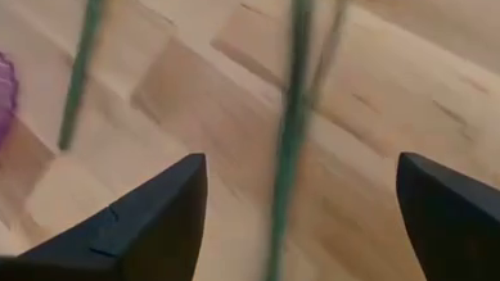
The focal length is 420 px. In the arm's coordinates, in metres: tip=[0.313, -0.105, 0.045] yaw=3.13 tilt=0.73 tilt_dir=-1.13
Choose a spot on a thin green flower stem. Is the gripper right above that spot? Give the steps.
Thin green flower stem: at (292, 145)
Where the gripper would land: (348, 187)
Error right in the picture ≈ -0.022 m
Error up in the picture ≈ 0.018 m
Picture right, in the arm's axes = (cos(yaw), sin(yaw)) = (cos(3.13), sin(3.13)) = (-1.000, 0.012)
Picture up, in the arm's axes = (-sin(yaw), cos(yaw)) = (-0.012, -1.000)
Move = error right × picture right + error up × picture up = -0.022 × (-1.000, 0.012) + 0.018 × (-0.012, -1.000) = (0.022, -0.018) m
Goal = tip + move = (0.313, -0.105) + (0.022, -0.018) = (0.335, -0.123) m
Distance to move = √(0.022² + (-0.018)²) = 0.028 m
Lined up (within 0.02 m)? 0.028 ≥ 0.02, so no
